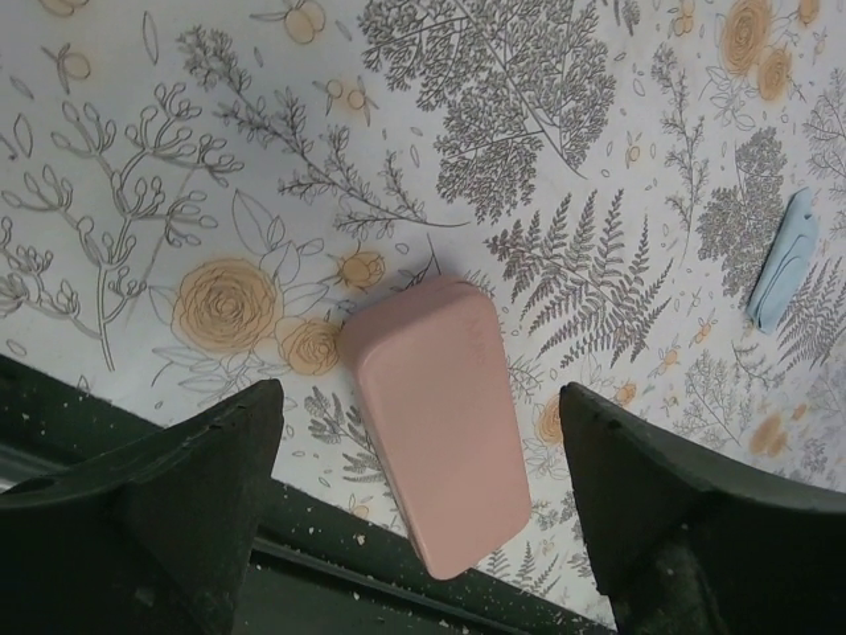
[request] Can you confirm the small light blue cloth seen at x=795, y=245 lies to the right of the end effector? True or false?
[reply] true
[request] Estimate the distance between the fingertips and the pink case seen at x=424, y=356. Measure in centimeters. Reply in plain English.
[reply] The separation between the fingertips and the pink case measures 6.5 cm.
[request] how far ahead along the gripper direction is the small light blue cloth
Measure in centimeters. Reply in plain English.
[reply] The remaining forward travel before the fingers are even with the small light blue cloth is 19.9 cm.
